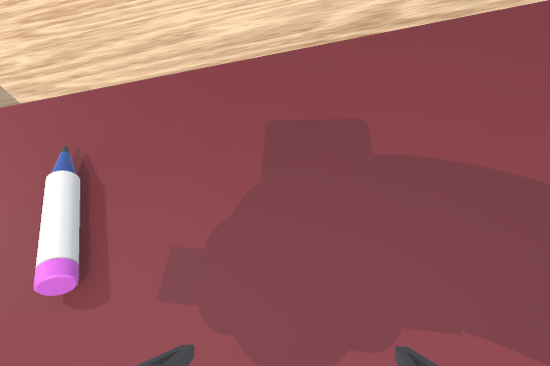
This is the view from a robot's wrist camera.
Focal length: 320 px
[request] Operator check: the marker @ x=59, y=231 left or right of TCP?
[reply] Left.
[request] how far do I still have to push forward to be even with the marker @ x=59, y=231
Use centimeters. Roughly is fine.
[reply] 7 centimetres.
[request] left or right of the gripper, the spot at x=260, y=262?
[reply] Left.
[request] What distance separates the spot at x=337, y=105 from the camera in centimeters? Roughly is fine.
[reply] 24 centimetres.
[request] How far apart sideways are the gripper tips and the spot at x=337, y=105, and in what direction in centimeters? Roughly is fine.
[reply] 2 centimetres right.
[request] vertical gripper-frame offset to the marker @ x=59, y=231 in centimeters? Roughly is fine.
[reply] 4 centimetres up.
